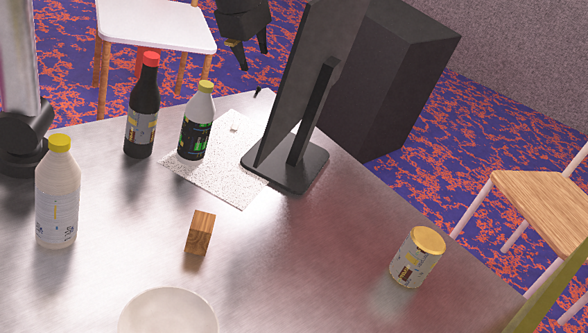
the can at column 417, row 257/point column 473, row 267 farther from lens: point column 473, row 267
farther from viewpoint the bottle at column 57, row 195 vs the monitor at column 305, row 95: the monitor
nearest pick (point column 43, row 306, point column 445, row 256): point column 43, row 306
